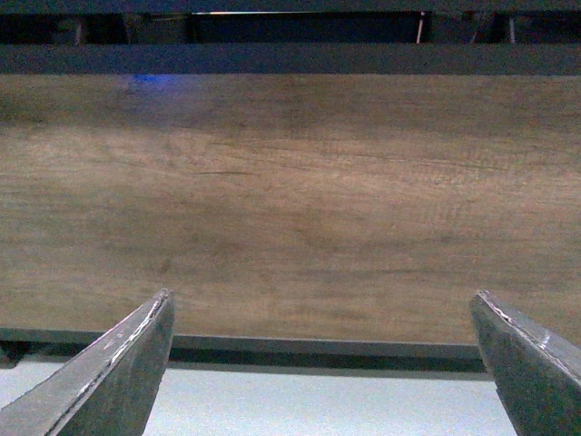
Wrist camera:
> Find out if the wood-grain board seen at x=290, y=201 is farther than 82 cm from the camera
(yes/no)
No
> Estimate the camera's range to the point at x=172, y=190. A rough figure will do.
44 cm
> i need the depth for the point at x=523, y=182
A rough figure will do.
41 cm
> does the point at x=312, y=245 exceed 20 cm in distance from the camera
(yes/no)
Yes
